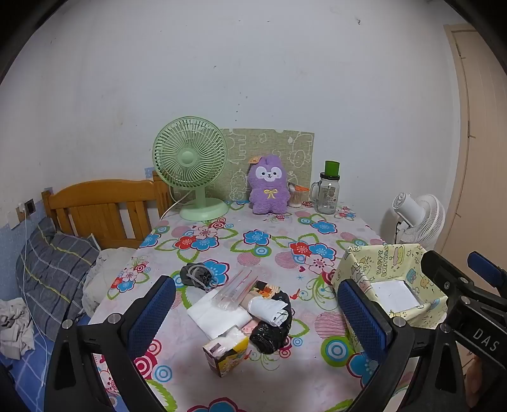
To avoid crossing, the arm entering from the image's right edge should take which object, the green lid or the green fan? the green lid
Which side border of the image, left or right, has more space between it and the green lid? left
